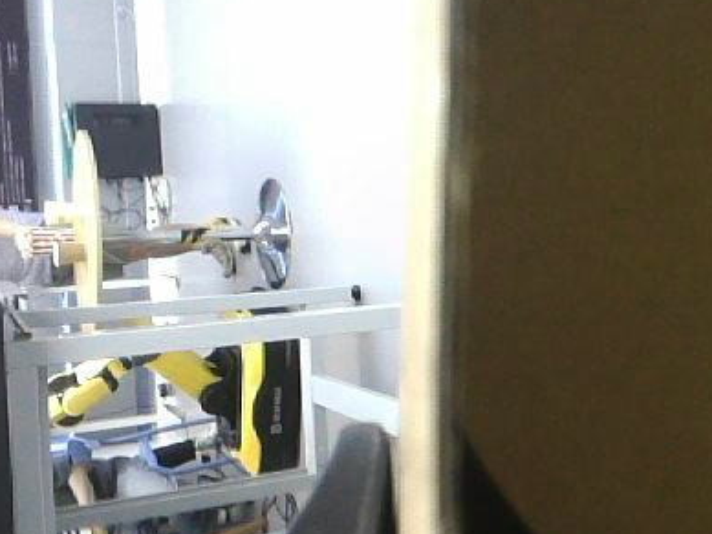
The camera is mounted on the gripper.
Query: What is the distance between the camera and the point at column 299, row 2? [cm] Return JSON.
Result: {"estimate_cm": 300.4}
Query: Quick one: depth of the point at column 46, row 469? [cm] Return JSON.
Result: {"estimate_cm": 165.8}
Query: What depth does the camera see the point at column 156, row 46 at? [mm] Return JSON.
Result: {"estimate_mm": 5496}
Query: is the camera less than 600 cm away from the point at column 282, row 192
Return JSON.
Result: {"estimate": true}
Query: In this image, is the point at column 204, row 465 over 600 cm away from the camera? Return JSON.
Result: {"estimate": false}
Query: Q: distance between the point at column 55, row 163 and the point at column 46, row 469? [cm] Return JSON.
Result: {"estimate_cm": 409.1}
